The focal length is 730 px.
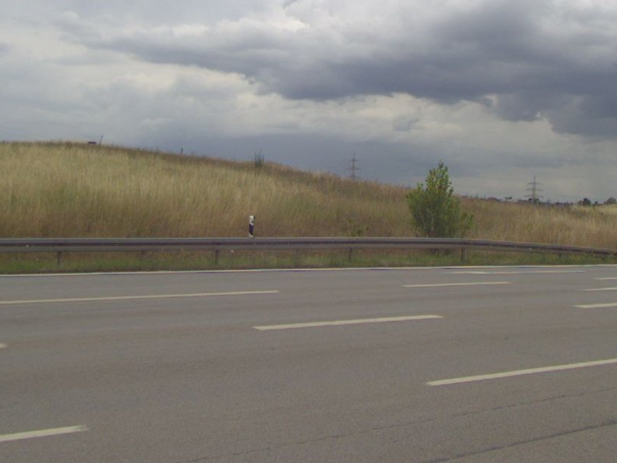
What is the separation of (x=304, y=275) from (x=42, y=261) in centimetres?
639

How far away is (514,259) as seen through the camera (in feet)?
73.8

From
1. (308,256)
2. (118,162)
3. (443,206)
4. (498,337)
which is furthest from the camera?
(118,162)

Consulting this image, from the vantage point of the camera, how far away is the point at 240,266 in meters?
17.8

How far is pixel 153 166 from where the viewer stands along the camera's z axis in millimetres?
33589

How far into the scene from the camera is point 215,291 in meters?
12.5

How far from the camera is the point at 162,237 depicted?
18736 millimetres

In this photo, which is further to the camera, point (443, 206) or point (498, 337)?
point (443, 206)

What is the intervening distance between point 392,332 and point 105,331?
332cm

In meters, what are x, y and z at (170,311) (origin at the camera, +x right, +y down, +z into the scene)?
(-1.85, 1.03, 9.87)

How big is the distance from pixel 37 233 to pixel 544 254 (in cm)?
1571

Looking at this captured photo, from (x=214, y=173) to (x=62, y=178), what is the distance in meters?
8.10

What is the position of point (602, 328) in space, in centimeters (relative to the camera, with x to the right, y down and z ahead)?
(373, 118, 943)

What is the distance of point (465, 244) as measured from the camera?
73.9 ft

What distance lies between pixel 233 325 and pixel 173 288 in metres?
4.10

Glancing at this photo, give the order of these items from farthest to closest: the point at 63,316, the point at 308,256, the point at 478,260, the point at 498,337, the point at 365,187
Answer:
the point at 365,187
the point at 478,260
the point at 308,256
the point at 63,316
the point at 498,337

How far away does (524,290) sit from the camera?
44.5ft

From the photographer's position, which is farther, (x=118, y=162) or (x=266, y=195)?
(x=118, y=162)

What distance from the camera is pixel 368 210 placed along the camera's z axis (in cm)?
2923

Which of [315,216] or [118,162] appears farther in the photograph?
[118,162]

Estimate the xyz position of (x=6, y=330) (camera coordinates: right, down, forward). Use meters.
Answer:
(-3.41, 1.07, 8.28)

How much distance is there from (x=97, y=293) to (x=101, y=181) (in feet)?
49.7

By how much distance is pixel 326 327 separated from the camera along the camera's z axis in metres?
8.99
